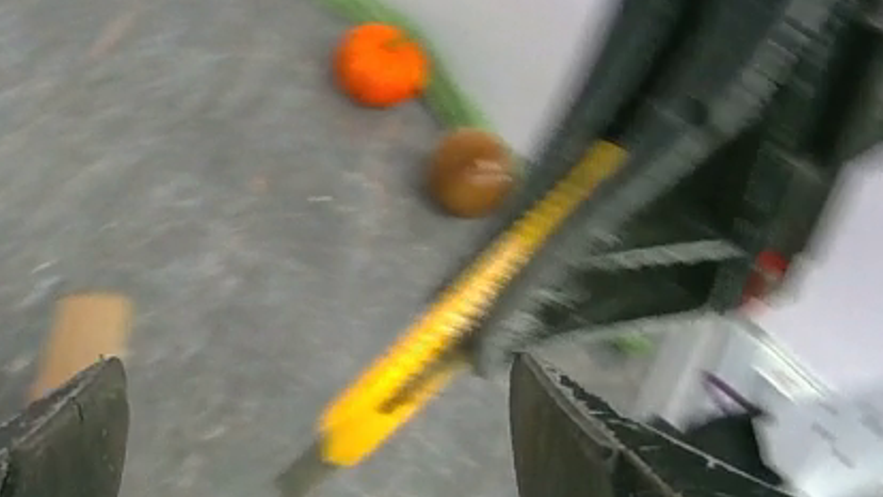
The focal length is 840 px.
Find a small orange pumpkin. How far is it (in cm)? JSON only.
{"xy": [380, 60], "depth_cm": 75.6}
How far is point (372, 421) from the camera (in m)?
0.214
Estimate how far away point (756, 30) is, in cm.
19.2
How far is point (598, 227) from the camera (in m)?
0.207
